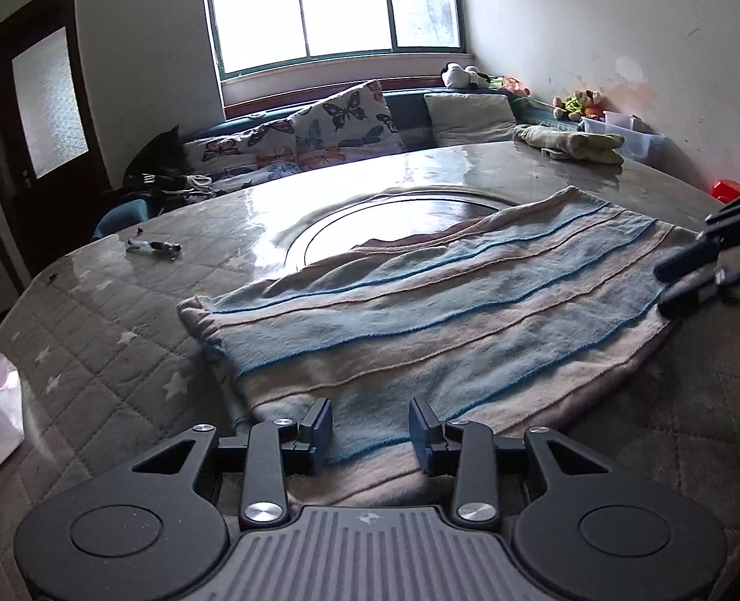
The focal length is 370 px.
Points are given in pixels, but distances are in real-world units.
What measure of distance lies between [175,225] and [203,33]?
1837 mm

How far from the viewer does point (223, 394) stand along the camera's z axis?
19.4 cm

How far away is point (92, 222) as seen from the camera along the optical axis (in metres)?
1.802

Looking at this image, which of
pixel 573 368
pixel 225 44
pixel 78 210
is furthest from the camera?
pixel 225 44

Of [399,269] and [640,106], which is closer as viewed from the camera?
[399,269]

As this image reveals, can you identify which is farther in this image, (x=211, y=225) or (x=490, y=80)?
(x=490, y=80)

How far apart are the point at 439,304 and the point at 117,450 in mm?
227

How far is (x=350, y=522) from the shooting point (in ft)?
0.189

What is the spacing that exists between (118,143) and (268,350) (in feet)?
7.252

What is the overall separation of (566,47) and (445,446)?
8.725ft

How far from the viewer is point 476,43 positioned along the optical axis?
2.507 meters

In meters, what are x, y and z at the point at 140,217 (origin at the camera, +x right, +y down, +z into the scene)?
(-0.893, -0.332, 1.186)

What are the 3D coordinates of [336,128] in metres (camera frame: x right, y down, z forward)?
(-0.182, -0.931, 1.808)

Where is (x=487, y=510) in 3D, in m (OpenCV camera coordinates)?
(0.023, 0.040, 0.059)

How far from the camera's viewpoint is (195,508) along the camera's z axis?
0.056 meters

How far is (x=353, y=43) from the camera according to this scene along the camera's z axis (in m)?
2.418

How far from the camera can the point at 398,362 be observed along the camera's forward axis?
0.192 m

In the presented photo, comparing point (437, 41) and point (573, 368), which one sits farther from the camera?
point (437, 41)

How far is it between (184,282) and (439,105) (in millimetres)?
2103

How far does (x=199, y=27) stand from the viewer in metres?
1.439

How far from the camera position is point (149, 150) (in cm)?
156.6

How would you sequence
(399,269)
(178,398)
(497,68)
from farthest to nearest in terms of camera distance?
(497,68), (399,269), (178,398)

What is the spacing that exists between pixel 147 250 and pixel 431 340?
40.3 cm
